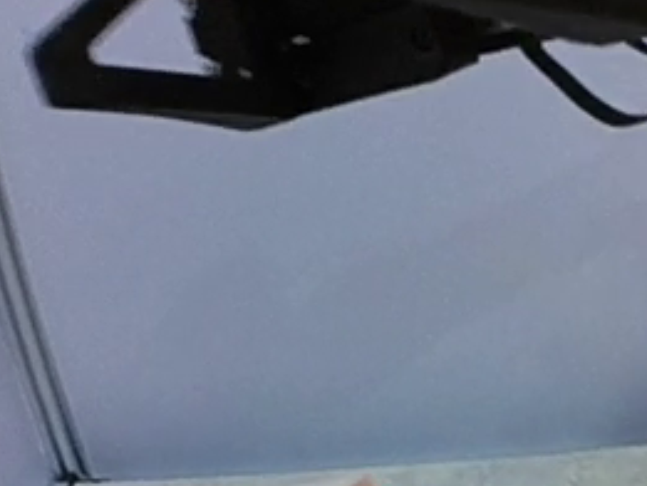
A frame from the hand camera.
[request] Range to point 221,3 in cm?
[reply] approximately 20.9cm
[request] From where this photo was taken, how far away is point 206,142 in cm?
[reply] approximately 76.3cm
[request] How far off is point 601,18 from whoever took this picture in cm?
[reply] approximately 13.6cm
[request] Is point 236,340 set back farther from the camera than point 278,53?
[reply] yes
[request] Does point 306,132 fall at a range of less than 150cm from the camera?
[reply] yes
